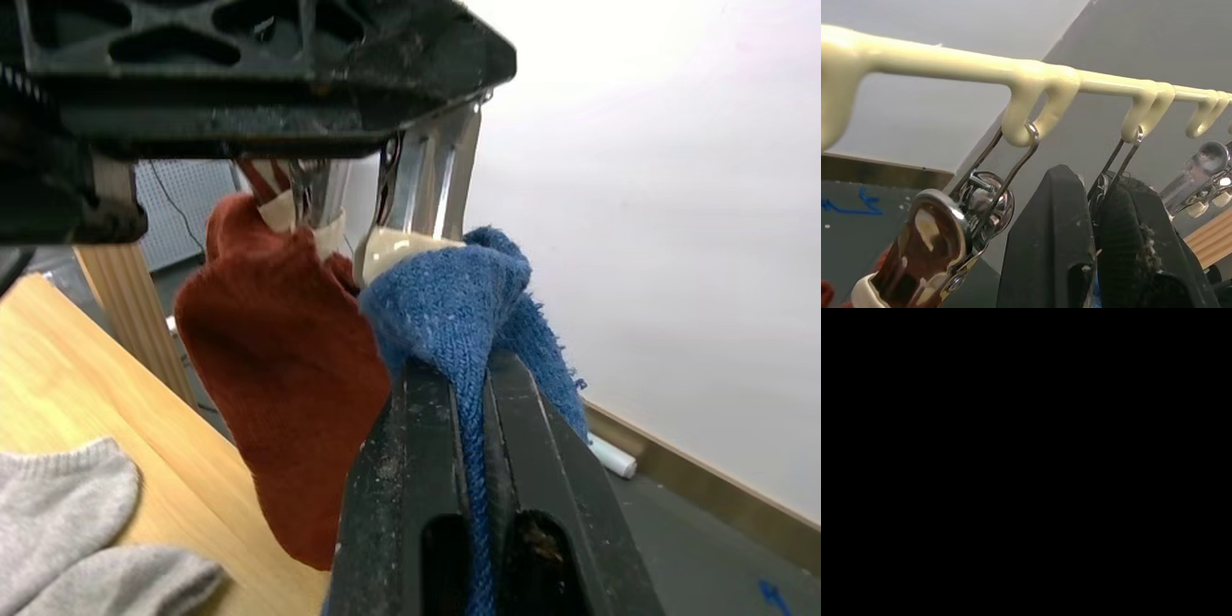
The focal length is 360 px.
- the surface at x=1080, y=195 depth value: 3.1 inches
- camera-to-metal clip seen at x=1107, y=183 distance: 3.4 inches
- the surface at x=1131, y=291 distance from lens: 2.5 inches
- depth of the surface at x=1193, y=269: 2.5 inches
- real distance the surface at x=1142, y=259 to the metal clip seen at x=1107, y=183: 1.0 inches
